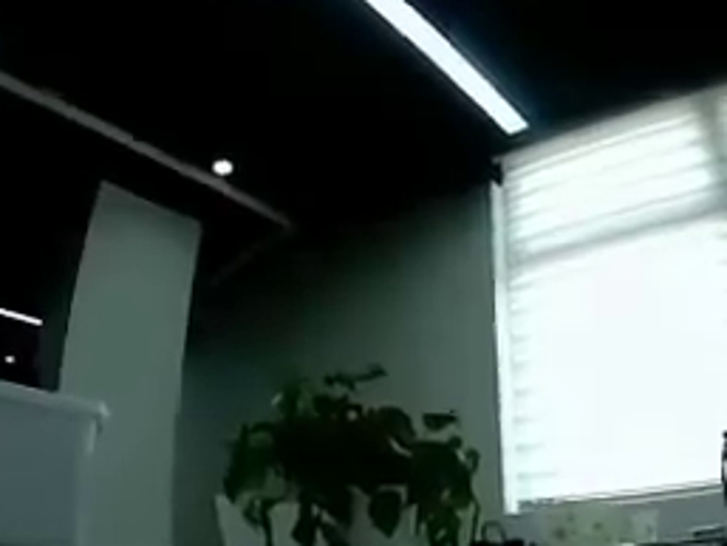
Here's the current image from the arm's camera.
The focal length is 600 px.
Input: Is it the potted plant at (x=349, y=473) or point (x=380, y=363) that's farther from the camera?
Output: Point (x=380, y=363)
Input: So how far is the potted plant at (x=349, y=473) from point (x=165, y=298)? A rough figure will do.
Output: About 2.7 m
Input: How far into the scene is point (x=43, y=309), counting from the camera? A rough figure will do.
Output: About 3.3 m
Input: Does point (x=222, y=507) appear closer to the camera than point (x=103, y=468) in this picture?
Output: Yes
Input: Measure point (x=222, y=507) to point (x=380, y=363), straight line. A rough figure will do.
Output: About 1.8 m
